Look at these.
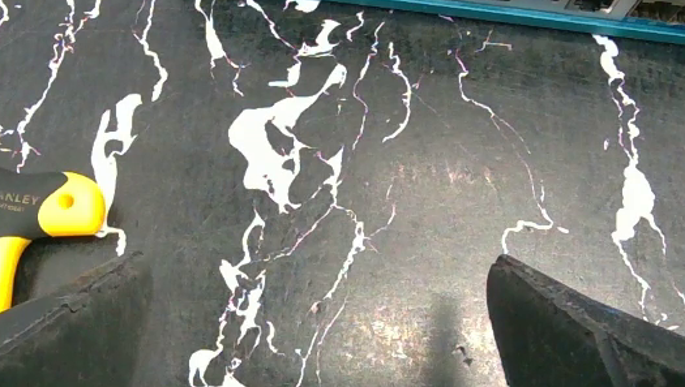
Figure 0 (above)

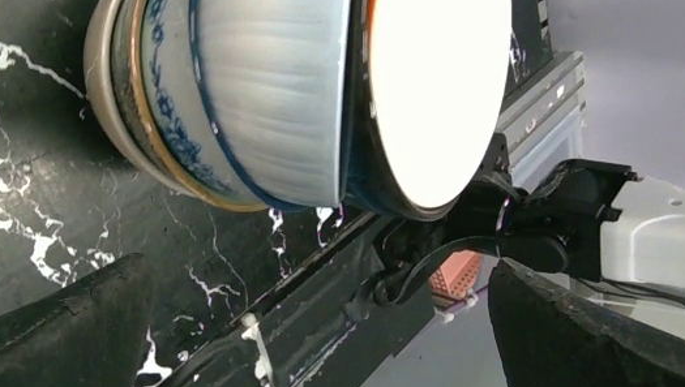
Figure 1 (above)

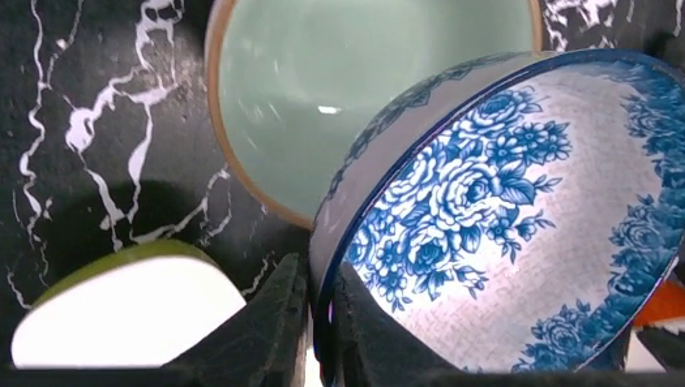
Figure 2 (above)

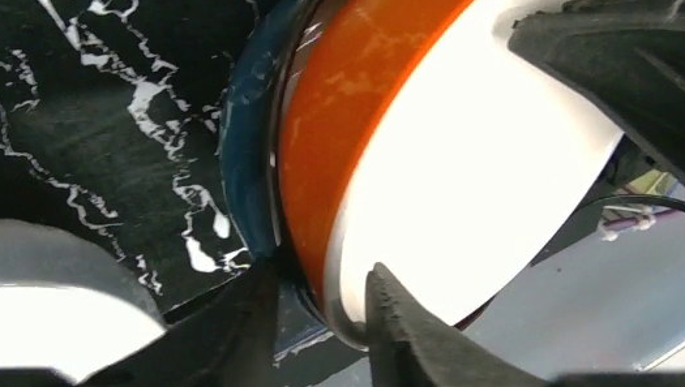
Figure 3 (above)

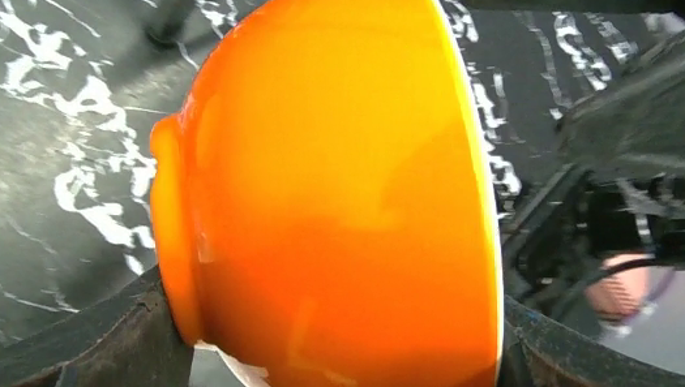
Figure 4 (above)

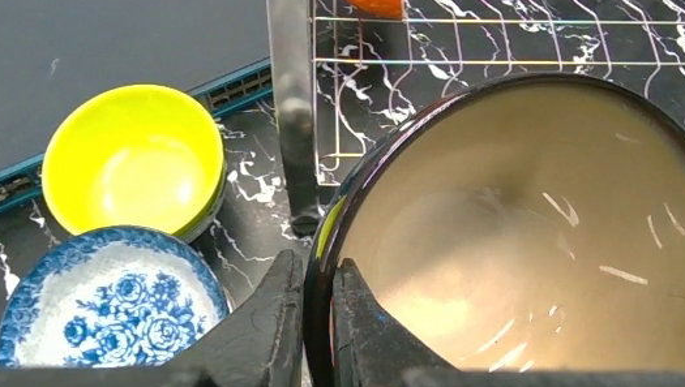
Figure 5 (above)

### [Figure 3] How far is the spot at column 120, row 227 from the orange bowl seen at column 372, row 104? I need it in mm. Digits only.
148

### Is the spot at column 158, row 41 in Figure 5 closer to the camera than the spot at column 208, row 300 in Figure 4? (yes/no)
No.

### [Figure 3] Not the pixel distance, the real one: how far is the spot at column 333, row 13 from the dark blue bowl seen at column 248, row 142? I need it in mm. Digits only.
38

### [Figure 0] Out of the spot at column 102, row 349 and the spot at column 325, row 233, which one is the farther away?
spot at column 325, row 233

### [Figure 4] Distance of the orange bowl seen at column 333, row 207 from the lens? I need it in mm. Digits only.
88

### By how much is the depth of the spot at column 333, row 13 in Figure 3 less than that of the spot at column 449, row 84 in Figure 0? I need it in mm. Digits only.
66

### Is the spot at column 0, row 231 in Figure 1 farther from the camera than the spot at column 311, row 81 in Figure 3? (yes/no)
Yes.

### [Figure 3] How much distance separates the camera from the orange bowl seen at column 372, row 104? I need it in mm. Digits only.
110

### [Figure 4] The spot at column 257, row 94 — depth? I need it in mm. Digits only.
97

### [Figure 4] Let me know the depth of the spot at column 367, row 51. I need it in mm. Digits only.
92

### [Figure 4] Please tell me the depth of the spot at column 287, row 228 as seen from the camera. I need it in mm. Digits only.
91

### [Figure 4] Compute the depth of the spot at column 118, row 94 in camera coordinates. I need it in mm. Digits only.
311

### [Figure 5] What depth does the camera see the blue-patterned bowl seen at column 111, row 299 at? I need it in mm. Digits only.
326

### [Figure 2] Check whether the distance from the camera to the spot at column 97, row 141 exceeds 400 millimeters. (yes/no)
No.

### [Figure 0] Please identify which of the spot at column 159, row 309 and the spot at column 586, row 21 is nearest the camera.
spot at column 159, row 309

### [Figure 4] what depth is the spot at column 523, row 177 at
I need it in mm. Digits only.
465

